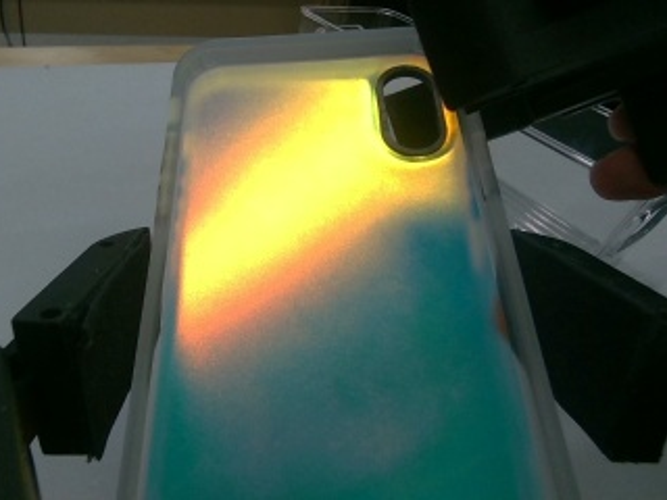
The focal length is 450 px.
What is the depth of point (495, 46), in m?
0.07
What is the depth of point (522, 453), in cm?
7.0
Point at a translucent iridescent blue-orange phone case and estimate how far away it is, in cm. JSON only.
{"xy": [336, 384], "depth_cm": 7.5}
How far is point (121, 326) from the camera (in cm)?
7.8
